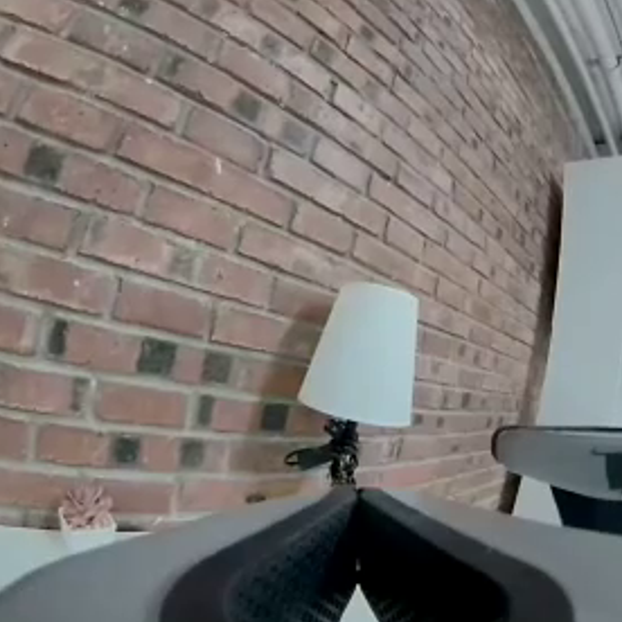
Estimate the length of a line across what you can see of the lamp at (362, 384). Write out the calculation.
Actual span ≈ 13.6 cm
Endpoints: (312, 364), (410, 403)
Span in pixels = √((410 - 312)² + (403 - 364)²) = 105 px
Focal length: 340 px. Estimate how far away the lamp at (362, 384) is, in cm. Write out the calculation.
Distance from the camera = focal length × actual span / span in pixels = 340 × 13.6 / 105 = 44.0 cm
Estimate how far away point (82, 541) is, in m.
0.258
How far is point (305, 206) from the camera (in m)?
0.490
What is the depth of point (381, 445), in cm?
64.3
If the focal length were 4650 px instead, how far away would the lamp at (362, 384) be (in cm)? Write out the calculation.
Distance from the camera = focal length × actual span / span in pixels = 4650 × 13.6 / 105 = 602.3 cm
